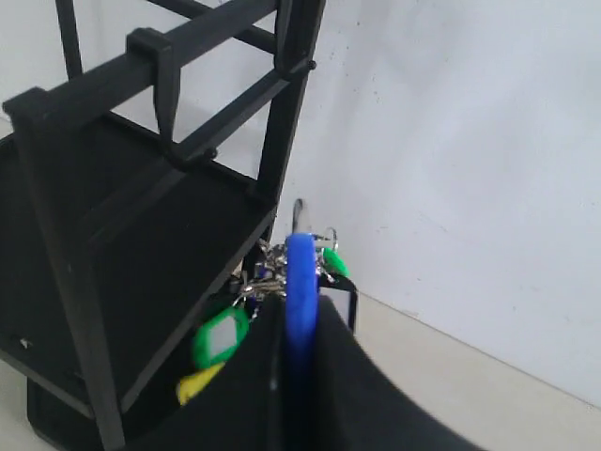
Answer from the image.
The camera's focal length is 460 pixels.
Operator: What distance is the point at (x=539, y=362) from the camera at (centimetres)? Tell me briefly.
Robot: About 53.4 centimeters.
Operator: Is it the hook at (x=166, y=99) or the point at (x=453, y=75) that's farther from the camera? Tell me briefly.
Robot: The point at (x=453, y=75) is further away.
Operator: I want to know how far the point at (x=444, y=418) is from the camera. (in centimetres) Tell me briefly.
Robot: Close to 49.4 centimeters.
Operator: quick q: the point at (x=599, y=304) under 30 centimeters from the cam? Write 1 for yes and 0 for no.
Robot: 0
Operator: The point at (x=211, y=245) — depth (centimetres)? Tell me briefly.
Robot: Approximately 37.0 centimeters.
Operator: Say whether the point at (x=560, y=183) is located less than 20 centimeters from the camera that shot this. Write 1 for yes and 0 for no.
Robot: 0
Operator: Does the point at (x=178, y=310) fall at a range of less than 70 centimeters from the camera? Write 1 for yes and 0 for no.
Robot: 1
